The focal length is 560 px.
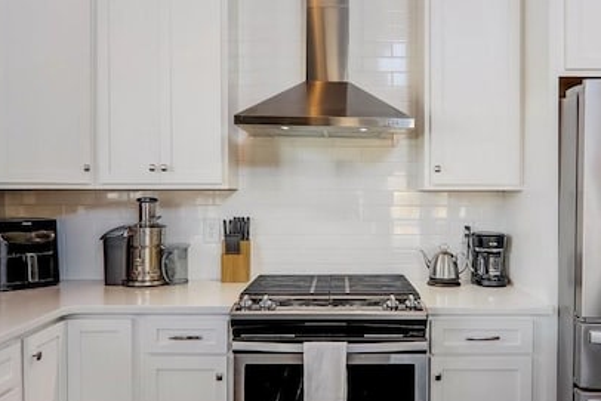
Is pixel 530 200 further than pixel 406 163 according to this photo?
No

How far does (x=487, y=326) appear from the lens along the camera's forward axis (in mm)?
2301

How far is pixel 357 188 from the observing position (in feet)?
9.84

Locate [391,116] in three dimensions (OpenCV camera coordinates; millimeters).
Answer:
(398, -367, 2417)

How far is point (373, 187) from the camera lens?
2994 mm

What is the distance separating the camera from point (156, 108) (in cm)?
269

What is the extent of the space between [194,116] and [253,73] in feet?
1.64

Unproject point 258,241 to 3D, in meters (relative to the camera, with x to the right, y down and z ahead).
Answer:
(-0.22, 0.22, 3.03)

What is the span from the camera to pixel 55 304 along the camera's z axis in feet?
7.99

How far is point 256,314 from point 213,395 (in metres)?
0.40

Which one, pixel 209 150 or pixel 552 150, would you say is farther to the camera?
pixel 209 150

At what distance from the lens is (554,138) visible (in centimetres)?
226

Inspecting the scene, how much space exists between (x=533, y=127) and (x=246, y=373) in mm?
1642

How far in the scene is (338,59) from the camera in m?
2.74

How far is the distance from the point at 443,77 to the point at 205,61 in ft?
3.70

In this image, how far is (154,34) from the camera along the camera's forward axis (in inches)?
105

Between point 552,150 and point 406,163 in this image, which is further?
point 406,163

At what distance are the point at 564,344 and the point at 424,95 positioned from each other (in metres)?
1.26

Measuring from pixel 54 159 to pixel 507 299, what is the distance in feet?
6.94

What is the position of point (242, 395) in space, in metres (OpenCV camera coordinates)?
(-0.23, 0.79, 2.30)

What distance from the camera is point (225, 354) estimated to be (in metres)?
2.36
